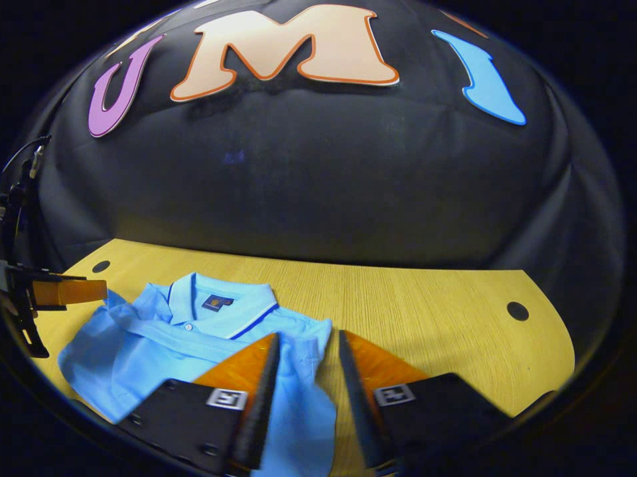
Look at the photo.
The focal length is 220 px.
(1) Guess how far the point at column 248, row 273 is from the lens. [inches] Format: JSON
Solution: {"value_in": 12.4}
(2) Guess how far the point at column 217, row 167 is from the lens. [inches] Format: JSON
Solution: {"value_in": 11.1}
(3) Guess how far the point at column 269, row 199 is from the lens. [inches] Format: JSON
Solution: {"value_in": 12.1}
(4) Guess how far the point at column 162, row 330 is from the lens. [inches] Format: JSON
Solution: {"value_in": 6.7}
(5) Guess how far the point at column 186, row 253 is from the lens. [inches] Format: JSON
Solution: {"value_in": 14.3}
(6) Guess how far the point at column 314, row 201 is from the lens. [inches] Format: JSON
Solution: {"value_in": 12.1}
